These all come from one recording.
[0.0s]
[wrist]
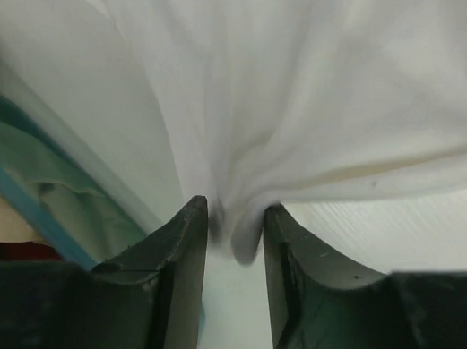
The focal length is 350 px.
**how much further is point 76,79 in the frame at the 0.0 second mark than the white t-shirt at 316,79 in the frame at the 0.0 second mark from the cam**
~6.4 centimetres.

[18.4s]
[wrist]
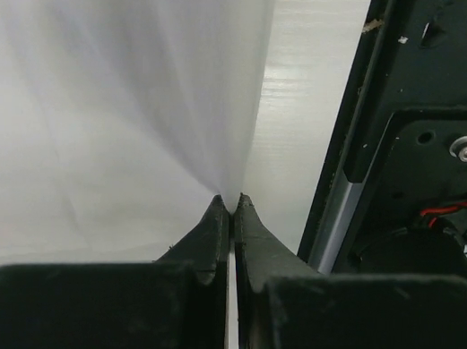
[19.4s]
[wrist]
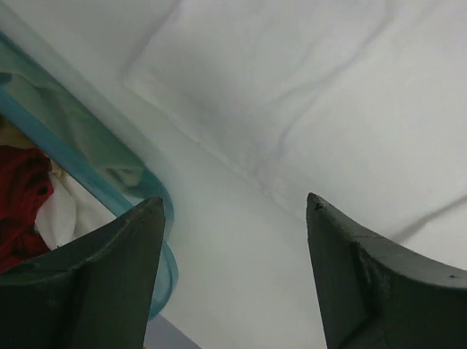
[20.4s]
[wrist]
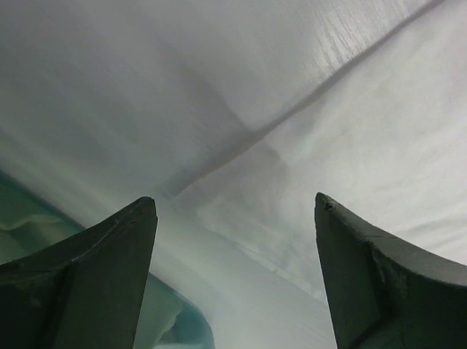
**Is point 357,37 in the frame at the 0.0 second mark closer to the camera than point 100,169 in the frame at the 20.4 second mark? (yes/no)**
No.

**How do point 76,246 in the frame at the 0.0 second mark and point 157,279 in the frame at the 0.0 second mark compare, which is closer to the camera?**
Point 157,279 in the frame at the 0.0 second mark.

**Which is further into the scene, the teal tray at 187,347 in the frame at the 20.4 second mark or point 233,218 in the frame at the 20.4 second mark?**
The teal tray at 187,347 in the frame at the 20.4 second mark.

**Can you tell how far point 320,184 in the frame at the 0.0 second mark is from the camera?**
~21.8 centimetres.

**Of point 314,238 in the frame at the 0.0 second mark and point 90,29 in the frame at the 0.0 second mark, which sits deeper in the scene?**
Point 90,29 in the frame at the 0.0 second mark.

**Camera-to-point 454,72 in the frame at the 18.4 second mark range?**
~15.6 centimetres.

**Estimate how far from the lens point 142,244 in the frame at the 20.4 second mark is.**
~12.9 centimetres.

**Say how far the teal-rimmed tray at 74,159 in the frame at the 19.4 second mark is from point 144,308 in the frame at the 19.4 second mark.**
~15.2 centimetres.

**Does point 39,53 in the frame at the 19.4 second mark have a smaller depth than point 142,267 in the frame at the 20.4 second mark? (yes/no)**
No.

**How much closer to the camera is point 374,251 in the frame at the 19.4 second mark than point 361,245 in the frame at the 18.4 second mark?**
13.3 centimetres.

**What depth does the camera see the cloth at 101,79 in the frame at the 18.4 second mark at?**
~15.0 centimetres.

